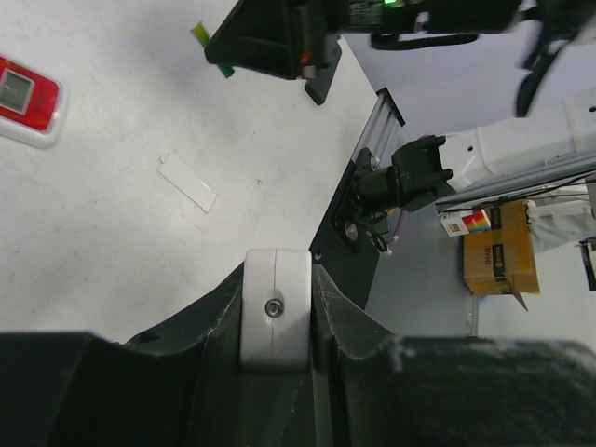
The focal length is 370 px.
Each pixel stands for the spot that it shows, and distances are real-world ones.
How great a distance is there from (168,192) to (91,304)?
0.375 ft

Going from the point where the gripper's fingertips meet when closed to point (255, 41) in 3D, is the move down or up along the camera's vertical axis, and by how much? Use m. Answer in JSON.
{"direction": "up", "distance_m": 0.148}

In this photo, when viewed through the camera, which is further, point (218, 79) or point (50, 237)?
point (218, 79)

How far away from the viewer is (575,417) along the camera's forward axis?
0.097 feet

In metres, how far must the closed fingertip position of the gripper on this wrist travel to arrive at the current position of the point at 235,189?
0.253

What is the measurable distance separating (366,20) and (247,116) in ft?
0.767

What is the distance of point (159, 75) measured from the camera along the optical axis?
34.7 centimetres

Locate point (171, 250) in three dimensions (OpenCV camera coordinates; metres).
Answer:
(-0.108, 0.019, 0.318)

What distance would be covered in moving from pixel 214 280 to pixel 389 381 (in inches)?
12.75

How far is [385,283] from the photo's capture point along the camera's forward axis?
592mm

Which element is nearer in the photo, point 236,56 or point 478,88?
point 236,56

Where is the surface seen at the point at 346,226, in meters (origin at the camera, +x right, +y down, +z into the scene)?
(0.072, -0.001, 0.521)

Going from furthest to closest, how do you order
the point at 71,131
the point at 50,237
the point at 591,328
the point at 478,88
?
1. the point at 591,328
2. the point at 478,88
3. the point at 71,131
4. the point at 50,237

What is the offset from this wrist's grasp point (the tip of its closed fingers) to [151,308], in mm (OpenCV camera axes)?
(-111, 48, 143)

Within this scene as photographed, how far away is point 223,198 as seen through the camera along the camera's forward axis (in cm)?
37.3

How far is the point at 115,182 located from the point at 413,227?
0.577 meters

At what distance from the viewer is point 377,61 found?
722 millimetres

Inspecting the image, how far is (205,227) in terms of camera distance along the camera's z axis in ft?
1.146

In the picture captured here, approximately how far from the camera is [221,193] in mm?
373

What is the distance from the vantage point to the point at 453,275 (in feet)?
2.776

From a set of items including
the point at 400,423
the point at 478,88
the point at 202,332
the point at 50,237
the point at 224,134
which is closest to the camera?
the point at 400,423

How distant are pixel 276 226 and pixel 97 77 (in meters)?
0.225

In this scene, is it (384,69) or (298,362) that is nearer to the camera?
(298,362)

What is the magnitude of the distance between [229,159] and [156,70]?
0.357 feet

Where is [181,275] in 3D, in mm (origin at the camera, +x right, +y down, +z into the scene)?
(-100, 41, 319)

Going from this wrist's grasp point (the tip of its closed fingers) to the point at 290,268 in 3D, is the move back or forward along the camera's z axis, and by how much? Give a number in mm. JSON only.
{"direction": "back", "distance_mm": 46}

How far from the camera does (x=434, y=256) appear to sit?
0.782m
